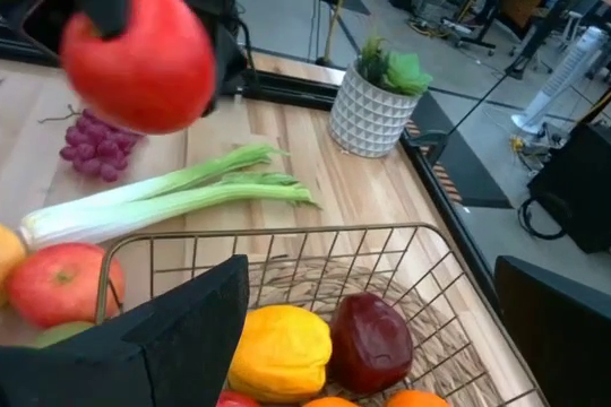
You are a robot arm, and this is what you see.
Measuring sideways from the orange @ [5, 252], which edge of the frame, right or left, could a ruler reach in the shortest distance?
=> left
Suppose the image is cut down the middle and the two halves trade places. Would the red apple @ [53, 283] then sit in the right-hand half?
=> yes
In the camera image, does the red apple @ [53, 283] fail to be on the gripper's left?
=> no
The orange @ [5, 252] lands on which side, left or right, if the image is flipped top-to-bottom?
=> left
